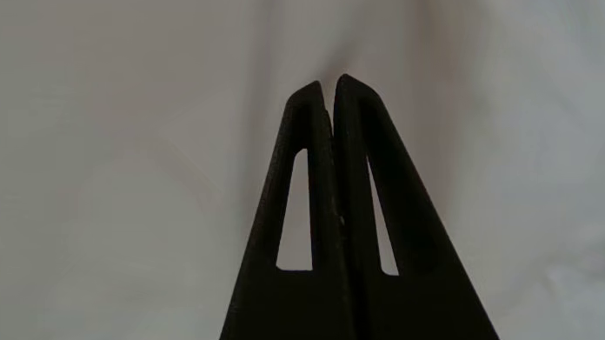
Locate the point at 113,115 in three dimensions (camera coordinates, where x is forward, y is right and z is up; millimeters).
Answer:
(262, -89, 26)

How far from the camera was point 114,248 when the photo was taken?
26.9 cm

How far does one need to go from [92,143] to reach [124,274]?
6.4 centimetres

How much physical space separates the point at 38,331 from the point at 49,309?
12mm

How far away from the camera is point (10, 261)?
25.2 cm

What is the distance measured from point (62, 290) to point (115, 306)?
26 millimetres

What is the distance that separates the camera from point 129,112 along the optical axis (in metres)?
0.26

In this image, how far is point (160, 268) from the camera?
0.914ft

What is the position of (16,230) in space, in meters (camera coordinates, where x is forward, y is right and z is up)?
(0.252, -0.129, -0.027)

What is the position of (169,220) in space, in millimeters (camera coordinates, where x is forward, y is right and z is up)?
(278, -66, -24)

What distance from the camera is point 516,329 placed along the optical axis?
0.35m

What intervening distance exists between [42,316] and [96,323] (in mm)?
25

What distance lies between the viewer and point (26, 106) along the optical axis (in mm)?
250

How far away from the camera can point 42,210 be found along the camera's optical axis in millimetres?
255

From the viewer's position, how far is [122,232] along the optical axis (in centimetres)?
27.0

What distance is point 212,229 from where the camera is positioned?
28.5cm
